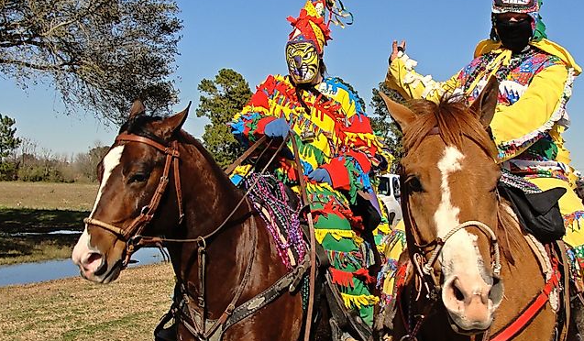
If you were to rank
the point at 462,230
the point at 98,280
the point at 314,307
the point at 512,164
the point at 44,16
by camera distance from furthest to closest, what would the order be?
the point at 44,16, the point at 314,307, the point at 512,164, the point at 98,280, the point at 462,230

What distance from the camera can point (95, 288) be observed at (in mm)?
12196

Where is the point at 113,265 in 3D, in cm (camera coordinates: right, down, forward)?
(-92, 49, 339)

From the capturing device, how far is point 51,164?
245ft

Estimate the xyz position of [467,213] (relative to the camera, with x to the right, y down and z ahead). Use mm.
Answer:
(666, 162, 2490)

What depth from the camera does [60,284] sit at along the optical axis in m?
12.5

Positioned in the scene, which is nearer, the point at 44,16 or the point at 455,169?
the point at 455,169

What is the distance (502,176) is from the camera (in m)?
3.54

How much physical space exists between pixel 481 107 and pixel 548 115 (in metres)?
0.76

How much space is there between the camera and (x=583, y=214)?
3925mm

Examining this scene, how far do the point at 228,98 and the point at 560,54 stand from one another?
75.1 ft

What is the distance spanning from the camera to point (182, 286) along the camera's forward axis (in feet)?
13.6

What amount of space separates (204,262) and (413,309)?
1.39m

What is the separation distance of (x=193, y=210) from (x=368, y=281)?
1819 mm

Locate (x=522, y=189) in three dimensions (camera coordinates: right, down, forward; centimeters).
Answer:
(123, 10, 349)

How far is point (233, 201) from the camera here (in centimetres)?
428

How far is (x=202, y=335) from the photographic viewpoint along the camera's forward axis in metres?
4.00

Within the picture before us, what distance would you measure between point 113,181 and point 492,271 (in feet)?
6.63

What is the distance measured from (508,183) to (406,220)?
97 centimetres

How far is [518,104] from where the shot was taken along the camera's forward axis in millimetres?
3368

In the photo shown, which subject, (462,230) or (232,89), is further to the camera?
(232,89)

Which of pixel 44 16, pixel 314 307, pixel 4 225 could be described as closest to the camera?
pixel 314 307
